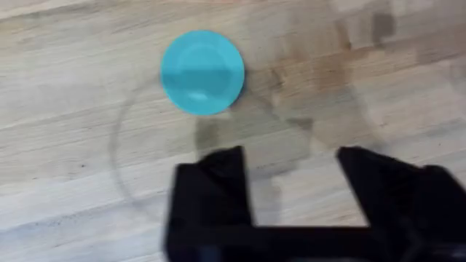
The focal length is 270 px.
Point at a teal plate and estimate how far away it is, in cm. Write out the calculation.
Position in the image: (202, 65)
Opposite edges: (202, 30), (202, 114)
Size in pixels = 114 - 30 = 84 px
Actual size ≈ 11.4 cm
Depth = focal length · actual size / size in pixels = 270 · 11.4 / 84 = 36.6 cm
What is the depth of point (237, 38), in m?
0.373
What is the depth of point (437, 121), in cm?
41.1
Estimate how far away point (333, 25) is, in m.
0.381
